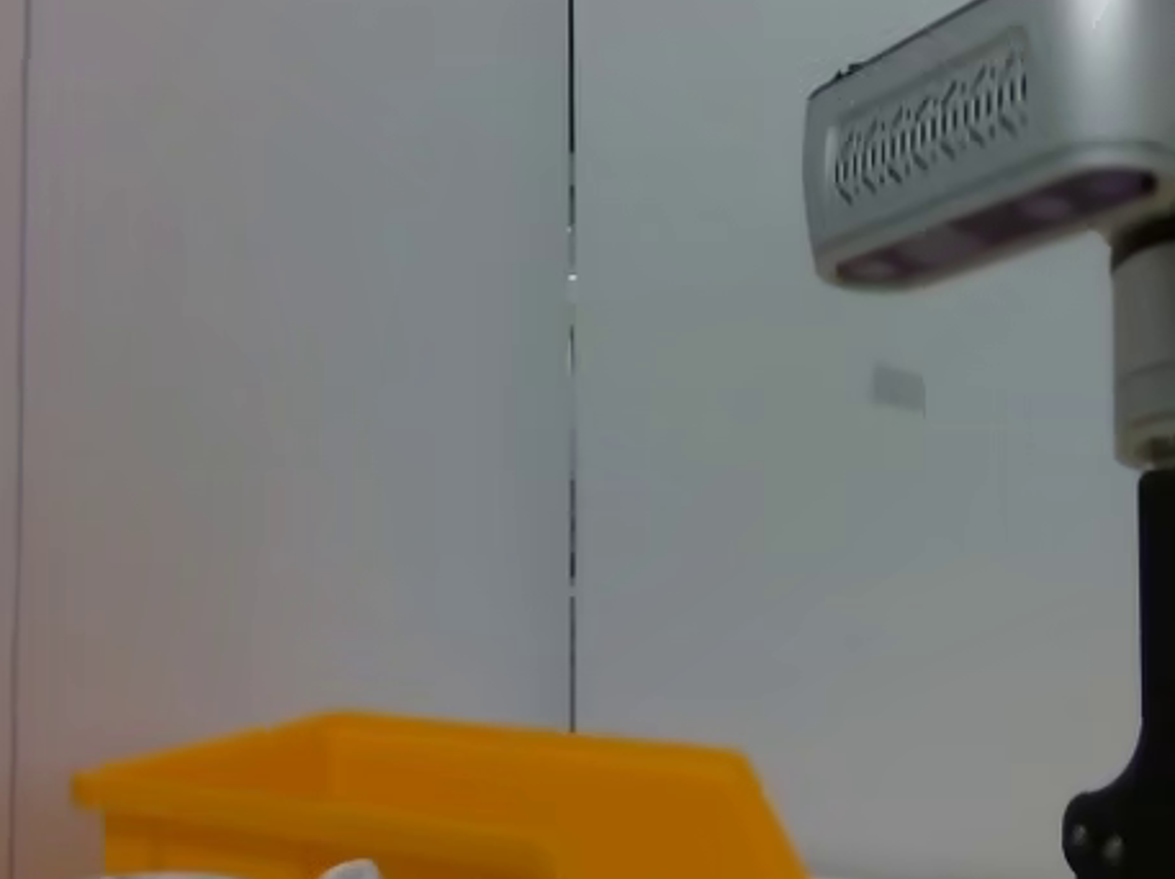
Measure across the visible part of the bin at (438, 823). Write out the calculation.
Physical size ≈ 22.5 cm
Opposite edges: (104, 839), (788, 839)
Size in the image = 788 - 104 = 684 px
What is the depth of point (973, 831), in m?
0.808
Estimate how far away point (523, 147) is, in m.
0.884
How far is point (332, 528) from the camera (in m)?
0.733
